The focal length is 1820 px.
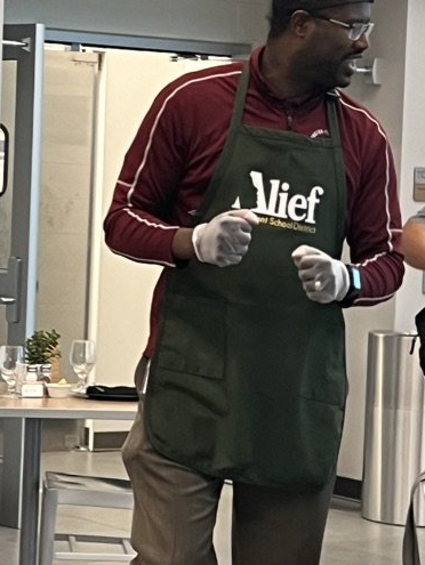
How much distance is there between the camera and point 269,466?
12.0 ft

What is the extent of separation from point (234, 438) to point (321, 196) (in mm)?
531

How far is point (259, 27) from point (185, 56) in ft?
1.32

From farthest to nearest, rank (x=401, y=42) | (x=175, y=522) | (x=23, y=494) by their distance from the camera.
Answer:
(x=401, y=42) → (x=23, y=494) → (x=175, y=522)

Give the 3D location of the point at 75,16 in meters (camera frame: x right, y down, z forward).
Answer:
(-0.65, -1.27, 8.70)

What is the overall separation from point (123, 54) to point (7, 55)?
1.94m

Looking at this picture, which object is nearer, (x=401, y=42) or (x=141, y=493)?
(x=141, y=493)

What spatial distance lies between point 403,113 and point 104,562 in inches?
112

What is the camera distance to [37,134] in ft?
26.7

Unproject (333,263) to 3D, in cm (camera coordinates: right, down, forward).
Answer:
(24, -4, 357)

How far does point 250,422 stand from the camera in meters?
3.67

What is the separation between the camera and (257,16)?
923 centimetres

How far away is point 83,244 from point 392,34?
235cm

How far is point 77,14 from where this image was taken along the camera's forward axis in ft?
28.6

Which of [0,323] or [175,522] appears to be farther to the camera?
[0,323]

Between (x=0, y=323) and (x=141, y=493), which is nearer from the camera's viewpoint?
(x=141, y=493)

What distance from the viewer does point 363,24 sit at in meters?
3.71

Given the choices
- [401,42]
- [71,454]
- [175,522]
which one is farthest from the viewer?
[71,454]

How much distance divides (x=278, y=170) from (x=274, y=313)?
0.29 meters

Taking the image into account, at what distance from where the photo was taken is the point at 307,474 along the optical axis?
371 cm

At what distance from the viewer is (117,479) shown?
5.91m

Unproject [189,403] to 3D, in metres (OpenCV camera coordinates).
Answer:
(-0.05, 0.25, 3.71)

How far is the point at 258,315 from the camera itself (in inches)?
146
